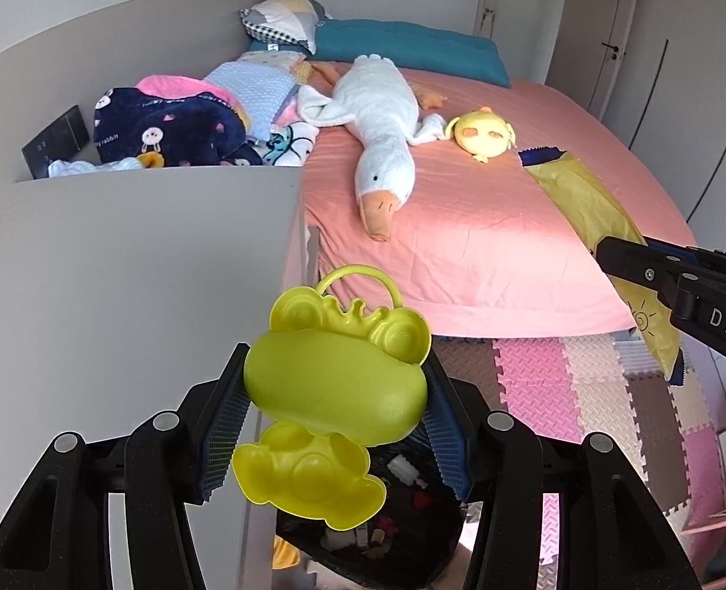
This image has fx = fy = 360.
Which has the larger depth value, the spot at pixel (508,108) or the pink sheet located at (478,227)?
The more distant is the spot at pixel (508,108).
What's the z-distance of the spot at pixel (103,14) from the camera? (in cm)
The spot at pixel (103,14) sits about 41.6 cm away.
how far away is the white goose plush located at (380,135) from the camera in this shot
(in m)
Its depth is about 0.833 m.
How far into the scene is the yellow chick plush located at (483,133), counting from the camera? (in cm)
That's 95.9 cm.
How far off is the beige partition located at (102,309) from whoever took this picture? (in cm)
23.3 cm or so.
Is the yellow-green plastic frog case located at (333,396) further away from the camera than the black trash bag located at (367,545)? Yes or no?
no
